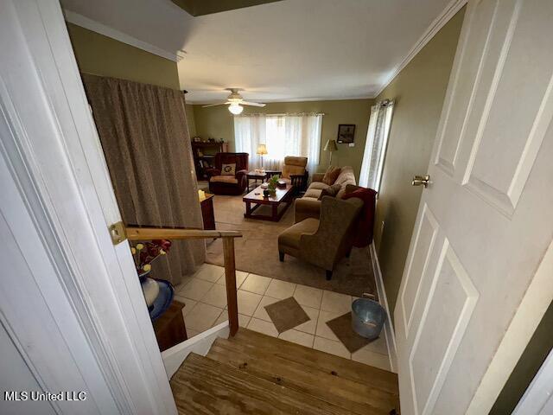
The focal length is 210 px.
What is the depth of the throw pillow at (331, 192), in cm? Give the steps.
Edge pixels: (318, 199), (341, 185)
Physical span ≈ 34.6 cm
Apparent span = √((341 - 318)² + (199 - 185)²) = 27 px
Distance = focal length × physical span / apparent span = 210 × 34.6 / 27 = 269.1 cm
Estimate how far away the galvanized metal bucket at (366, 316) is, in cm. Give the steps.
Edge pixels: (368, 298), (368, 339)
Physical span ≈ 34.5 cm
Apparent span = 339 - 298 = 41 px
Distance = focal length × physical span / apparent span = 210 × 34.5 / 41 = 176.7 cm
